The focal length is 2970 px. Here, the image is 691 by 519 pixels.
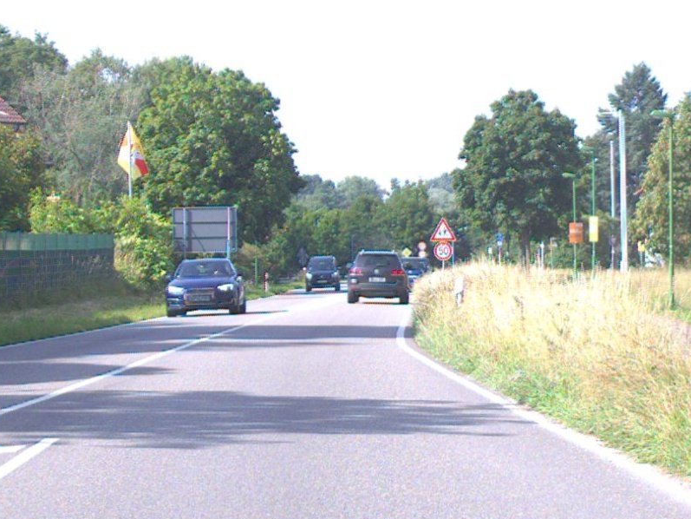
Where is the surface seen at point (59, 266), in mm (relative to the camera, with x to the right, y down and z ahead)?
(-6850, 150, 71235)

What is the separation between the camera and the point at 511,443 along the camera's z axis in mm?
23185

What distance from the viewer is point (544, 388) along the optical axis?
29115mm

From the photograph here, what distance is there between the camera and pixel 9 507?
668 inches

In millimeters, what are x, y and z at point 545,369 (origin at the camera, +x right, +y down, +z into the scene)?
(2113, 1146, 31308)

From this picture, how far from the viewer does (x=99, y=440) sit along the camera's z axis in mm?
22503

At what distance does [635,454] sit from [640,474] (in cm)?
148

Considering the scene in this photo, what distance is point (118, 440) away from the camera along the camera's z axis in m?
22.4

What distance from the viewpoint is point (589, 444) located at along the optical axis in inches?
907

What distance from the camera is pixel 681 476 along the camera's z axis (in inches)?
783

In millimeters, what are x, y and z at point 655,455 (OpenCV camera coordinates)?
(2260, 1415, 21679)

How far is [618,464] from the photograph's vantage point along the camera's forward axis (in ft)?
68.5

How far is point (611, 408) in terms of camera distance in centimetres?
2488
